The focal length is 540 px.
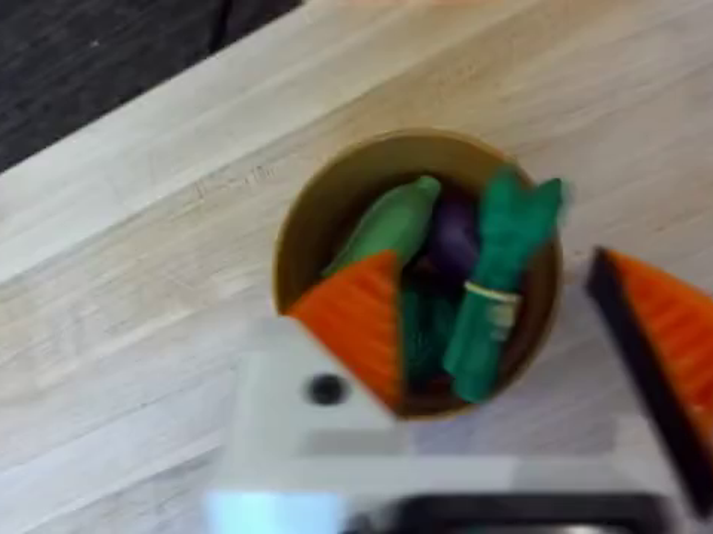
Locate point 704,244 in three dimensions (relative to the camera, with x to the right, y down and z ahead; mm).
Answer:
(213, -14, 330)

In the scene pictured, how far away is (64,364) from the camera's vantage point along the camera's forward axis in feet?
1.356

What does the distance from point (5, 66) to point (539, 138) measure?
2031 millimetres

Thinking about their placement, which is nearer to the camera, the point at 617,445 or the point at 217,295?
the point at 617,445

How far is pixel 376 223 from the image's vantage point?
12.09 inches

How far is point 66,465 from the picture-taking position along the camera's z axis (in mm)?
393

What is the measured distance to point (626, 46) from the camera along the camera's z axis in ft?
1.225

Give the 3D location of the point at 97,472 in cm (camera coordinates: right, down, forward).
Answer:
(-18.5, 14.7, 38.5)

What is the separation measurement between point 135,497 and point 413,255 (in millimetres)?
258

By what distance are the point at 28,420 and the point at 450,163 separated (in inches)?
14.32

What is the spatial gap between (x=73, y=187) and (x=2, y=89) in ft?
5.627

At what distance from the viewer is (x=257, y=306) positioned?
38.9cm

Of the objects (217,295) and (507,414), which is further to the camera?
(217,295)

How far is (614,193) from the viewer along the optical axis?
351 millimetres

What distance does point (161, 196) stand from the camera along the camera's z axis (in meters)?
0.431

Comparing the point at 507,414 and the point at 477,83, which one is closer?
the point at 507,414

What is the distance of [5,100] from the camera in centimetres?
177.9

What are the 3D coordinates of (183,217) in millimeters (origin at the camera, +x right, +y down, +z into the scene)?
(-135, -39, 422)

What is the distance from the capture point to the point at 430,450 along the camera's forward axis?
33.9 centimetres

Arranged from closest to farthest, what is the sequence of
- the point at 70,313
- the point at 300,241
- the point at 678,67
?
the point at 300,241
the point at 678,67
the point at 70,313

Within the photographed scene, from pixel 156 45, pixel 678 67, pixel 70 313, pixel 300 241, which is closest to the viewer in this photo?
pixel 300 241

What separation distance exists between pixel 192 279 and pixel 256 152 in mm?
110
